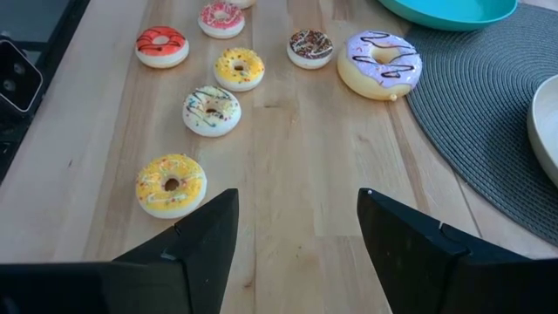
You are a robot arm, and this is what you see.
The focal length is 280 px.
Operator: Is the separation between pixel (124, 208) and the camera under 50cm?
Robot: Yes
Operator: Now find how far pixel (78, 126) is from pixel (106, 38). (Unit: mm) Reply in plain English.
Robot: The vector from pixel (106, 38) to pixel (78, 126) has a length of 114mm.
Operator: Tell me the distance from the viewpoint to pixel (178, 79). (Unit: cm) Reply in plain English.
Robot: The depth of pixel (178, 79) is 27.5cm.
